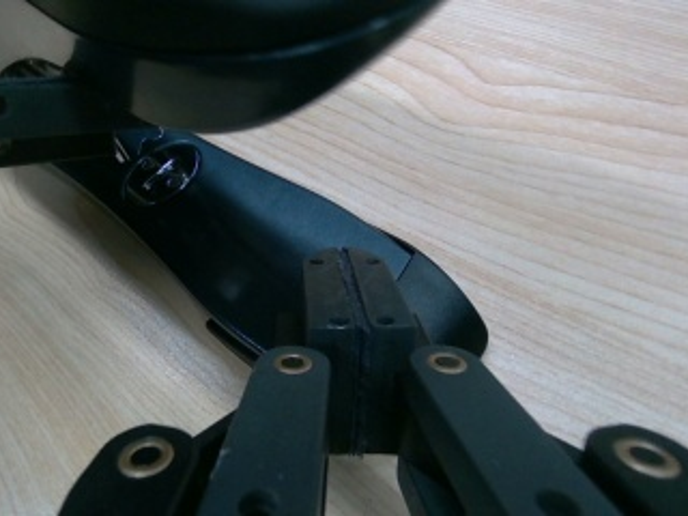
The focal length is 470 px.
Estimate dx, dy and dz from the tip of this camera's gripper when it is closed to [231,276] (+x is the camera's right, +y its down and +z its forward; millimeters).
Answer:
(-28, -2, 9)

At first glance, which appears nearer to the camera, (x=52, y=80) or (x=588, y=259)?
(x=52, y=80)

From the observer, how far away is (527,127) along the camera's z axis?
0.531 feet

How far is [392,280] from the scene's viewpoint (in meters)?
0.08

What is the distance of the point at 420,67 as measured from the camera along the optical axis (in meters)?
0.18

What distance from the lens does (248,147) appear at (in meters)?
0.17

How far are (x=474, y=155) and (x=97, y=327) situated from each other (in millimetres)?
132

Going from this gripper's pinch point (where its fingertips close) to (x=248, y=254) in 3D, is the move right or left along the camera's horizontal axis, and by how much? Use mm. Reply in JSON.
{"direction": "left", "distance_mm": 23}

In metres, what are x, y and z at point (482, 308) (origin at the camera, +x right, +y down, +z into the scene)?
(0.037, 0.014, 0.129)

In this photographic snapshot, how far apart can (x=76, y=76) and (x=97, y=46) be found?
2.2cm

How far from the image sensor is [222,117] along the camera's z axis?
5.3 cm

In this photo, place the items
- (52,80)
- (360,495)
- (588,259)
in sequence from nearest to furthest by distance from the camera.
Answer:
(52,80)
(360,495)
(588,259)

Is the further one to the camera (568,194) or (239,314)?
(568,194)

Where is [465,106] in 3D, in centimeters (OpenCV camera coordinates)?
(4.3, -5.4, 17.1)

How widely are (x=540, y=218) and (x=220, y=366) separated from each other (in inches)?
4.00

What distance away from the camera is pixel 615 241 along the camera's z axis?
136 millimetres

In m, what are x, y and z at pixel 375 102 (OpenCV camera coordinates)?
(0.011, -0.059, 0.178)

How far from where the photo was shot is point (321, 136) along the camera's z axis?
17.1 cm

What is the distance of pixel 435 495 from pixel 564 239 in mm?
96

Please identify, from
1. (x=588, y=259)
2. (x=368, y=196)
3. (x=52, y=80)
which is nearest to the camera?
(x=52, y=80)

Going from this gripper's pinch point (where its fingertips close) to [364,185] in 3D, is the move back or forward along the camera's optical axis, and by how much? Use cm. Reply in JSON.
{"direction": "forward", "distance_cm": 4.3}

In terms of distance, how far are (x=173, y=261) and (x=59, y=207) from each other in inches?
2.60

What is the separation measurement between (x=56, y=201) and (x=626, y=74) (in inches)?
8.31

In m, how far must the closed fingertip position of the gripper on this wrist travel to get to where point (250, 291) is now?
0.02

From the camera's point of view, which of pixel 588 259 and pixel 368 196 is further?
pixel 368 196

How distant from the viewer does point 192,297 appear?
5.28 inches

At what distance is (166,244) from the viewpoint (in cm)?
14.0
